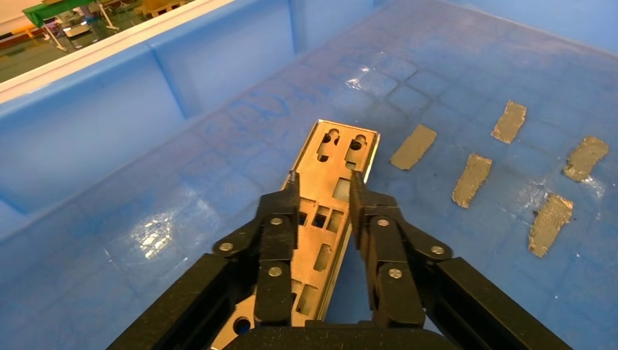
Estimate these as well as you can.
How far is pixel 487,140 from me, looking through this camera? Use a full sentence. From where the picture was taken, pixel 487,140 is about 232 millimetres away.
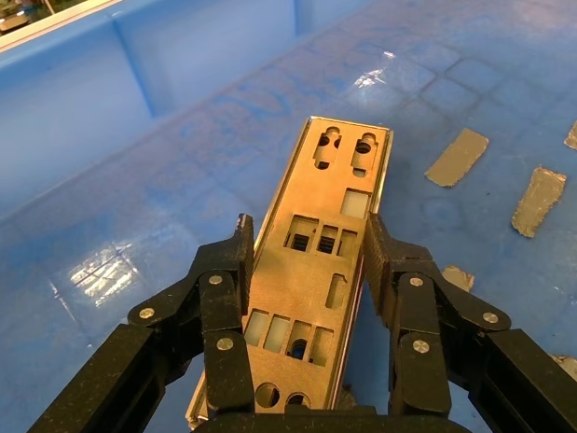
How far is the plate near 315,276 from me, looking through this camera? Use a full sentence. From where the picture was taken, the plate near 315,276 is about 162 millimetres away.
